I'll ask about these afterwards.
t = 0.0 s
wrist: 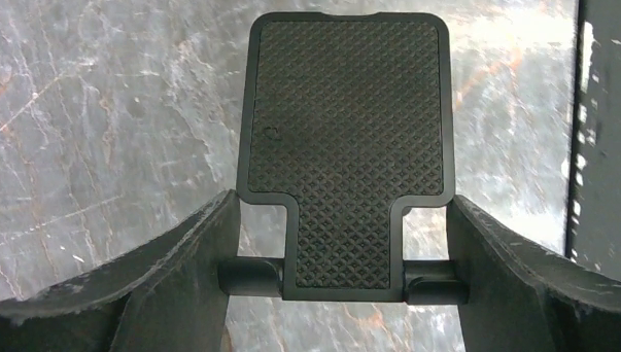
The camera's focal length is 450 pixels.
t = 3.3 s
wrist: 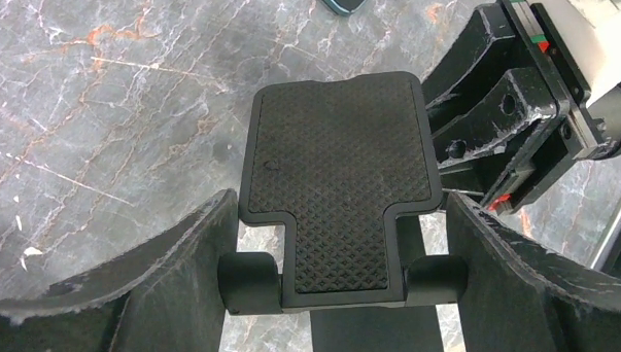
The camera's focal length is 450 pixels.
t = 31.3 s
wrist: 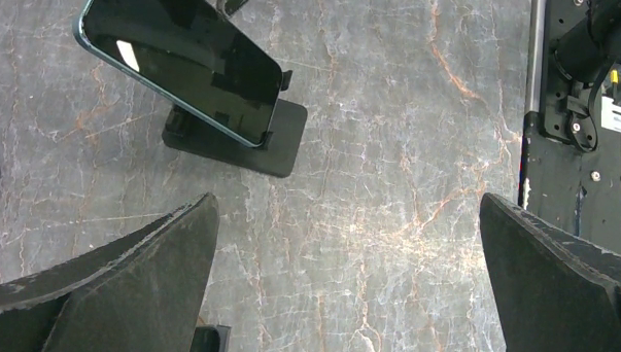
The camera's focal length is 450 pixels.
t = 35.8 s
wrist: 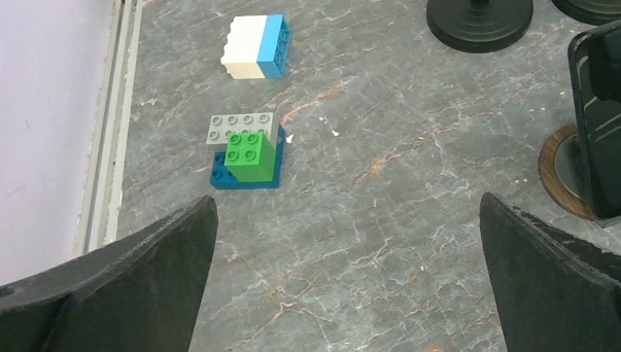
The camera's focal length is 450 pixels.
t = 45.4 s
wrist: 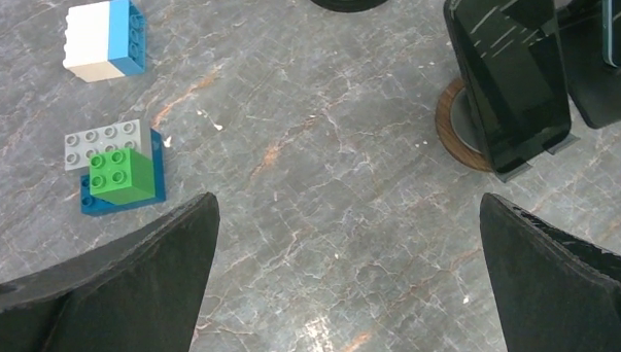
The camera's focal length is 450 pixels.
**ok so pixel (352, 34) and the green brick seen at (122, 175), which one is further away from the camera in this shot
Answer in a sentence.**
Pixel (352, 34) is more distant.

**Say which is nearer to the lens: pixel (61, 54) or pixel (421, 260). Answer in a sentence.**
Pixel (421, 260) sits closer.

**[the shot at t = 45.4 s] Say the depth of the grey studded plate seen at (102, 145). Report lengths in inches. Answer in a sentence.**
It's about 14.9 in away.

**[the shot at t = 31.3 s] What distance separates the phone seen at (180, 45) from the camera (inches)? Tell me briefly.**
Depth: 10.9 in.

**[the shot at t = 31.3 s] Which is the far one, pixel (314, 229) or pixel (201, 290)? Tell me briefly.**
pixel (314, 229)

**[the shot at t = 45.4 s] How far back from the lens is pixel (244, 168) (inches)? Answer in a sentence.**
I'd estimate 15.6 in.

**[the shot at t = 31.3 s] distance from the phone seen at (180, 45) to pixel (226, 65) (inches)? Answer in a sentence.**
The distance is about 1.4 in.

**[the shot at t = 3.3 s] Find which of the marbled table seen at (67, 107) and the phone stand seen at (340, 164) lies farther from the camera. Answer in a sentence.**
I think the marbled table.

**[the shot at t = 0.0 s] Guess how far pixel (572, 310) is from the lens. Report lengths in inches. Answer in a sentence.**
That's 2.4 in.

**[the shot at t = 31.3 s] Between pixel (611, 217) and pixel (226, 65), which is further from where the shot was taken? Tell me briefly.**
pixel (611, 217)

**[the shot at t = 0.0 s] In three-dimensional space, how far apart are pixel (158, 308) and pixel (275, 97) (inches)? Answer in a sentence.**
I'd say 3.3 in.

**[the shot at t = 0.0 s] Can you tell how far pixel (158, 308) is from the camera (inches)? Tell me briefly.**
Maybe 3.3 in.

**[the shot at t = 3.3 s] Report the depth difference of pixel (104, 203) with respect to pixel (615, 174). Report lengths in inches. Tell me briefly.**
-5.7 in, approximately.

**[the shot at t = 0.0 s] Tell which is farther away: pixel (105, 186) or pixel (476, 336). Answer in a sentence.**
Pixel (105, 186) is further.

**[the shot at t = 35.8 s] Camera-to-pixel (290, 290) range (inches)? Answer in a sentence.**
It's roughly 15.7 in from the lens.

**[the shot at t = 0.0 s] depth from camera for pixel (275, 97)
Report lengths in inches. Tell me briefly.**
Close to 5.9 in.

